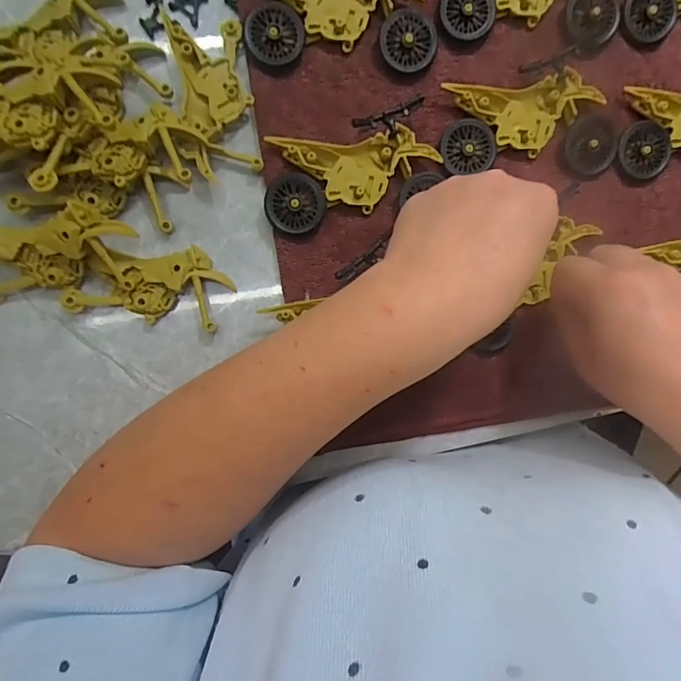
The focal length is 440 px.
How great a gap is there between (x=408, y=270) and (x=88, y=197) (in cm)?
20.2

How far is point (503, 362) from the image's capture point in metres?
0.298

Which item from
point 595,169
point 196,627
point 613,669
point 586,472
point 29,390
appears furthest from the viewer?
point 595,169

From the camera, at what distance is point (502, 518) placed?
0.658ft

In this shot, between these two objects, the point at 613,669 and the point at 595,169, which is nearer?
the point at 613,669

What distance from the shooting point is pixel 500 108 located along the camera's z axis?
0.967 ft

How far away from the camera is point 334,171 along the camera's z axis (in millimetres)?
281

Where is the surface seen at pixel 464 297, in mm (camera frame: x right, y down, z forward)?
(53, -18, 190)

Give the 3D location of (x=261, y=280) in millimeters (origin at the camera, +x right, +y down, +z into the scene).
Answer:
(-52, -38, 285)

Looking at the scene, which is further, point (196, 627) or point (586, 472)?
point (586, 472)

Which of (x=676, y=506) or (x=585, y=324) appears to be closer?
(x=676, y=506)

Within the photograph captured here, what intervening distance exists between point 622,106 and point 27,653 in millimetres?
451

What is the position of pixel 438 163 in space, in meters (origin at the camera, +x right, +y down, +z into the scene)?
(0.063, -0.113, 0.289)

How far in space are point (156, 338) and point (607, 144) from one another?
1.062ft

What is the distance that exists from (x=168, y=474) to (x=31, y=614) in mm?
79

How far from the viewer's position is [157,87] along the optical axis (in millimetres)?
270

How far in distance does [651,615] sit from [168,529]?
19.9 cm

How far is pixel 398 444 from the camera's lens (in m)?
0.294

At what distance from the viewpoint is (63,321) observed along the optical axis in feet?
0.888

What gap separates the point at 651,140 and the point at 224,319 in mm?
311

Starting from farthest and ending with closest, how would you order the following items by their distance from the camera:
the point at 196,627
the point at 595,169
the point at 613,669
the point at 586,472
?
1. the point at 595,169
2. the point at 586,472
3. the point at 196,627
4. the point at 613,669

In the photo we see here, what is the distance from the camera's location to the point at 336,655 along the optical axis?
0.513 ft

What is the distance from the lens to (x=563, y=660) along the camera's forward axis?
15.1cm
